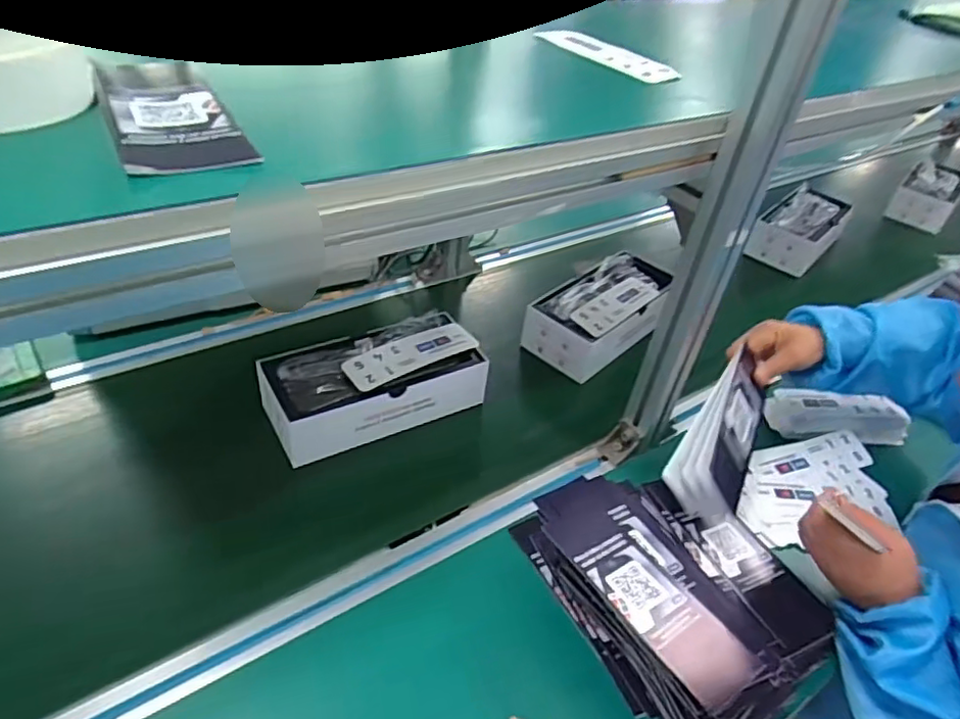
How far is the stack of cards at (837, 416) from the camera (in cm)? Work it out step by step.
Edges: (763, 411), (910, 423)
Physical size: about 20.3 cm
Apparent size = sqrt((910 - 763)^2 + (423 - 411)^2) = 147 px
Focal length: about 640 px
Depth = focal length * physical size / apparent size = 640 * 20.3 / 147 = 88.4 cm
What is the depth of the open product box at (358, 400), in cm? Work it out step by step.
Edges: (266, 418), (479, 346)
Physical size: about 28.2 cm
Apparent size = sqrt((479 - 266)^2 + (418 - 346)^2) = 225 px
Depth = focal length * physical size / apparent size = 640 * 28.2 / 225 = 80.2 cm
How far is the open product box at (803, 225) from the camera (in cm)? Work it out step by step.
Edges: (817, 190), (779, 271)
Physical size: about 17.5 cm
Apparent size = sqrt((817 - 779)^2 + (271 - 190)^2) = 89 px
Depth = focal length * physical size / apparent size = 640 * 17.5 / 89 = 125.8 cm
